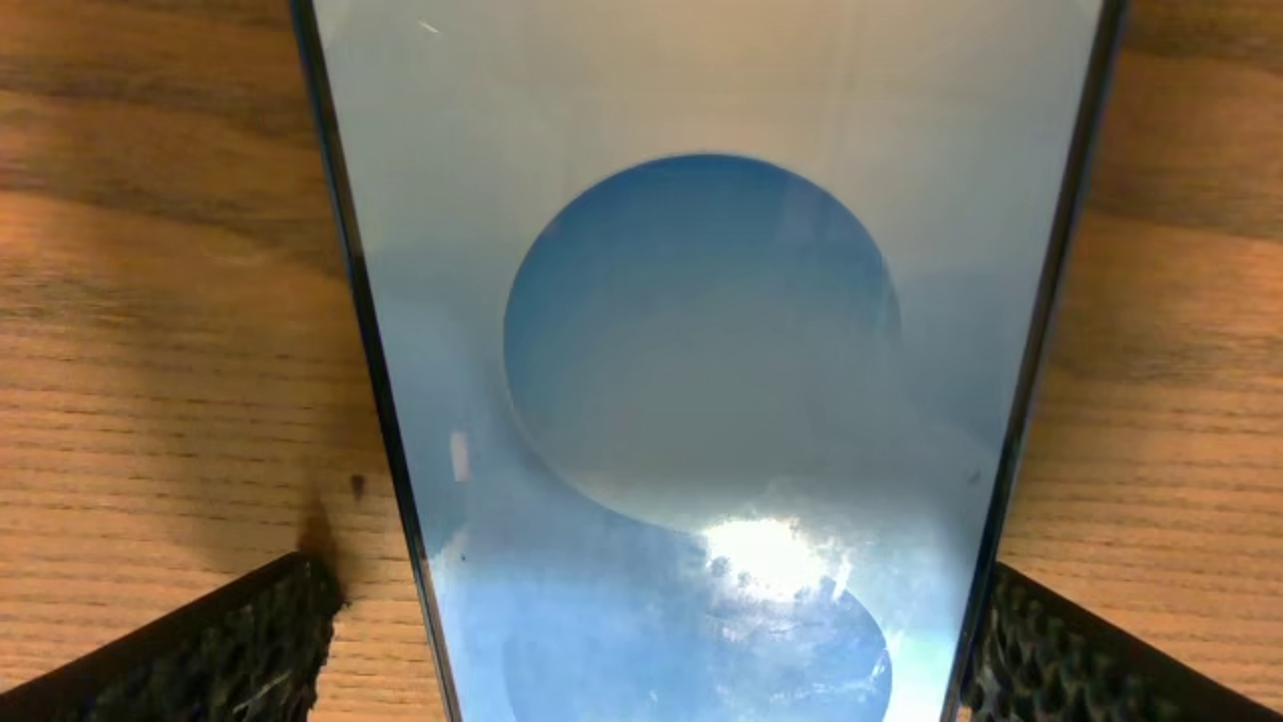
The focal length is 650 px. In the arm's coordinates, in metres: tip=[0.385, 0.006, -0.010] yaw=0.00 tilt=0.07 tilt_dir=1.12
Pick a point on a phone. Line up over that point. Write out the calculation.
Phone: at (706, 207)
Where the gripper would land: (639, 592)
Gap right in the image ≈ 0.007 m
Gap up in the image ≈ 0.056 m
Image right, in the arm's axes = (cos(yaw), sin(yaw)) = (cos(0.00), sin(0.00)) = (1.000, 0.000)
Image up, in the arm's axes = (-sin(yaw), cos(yaw)) = (0.000, 1.000)
Move = gap right × image right + gap up × image up = 0.007 × (1.000, 0.000) + 0.056 × (0.000, 1.000) = (0.007, 0.056) m
New position = tip + move = (0.385, 0.006) + (0.007, 0.056) = (0.392, 0.062) m
Distance to move = √(0.007² + 0.056²) = 0.056 m
Lined up already (within 0.02 m)? 0.056 ≥ 0.02, so no
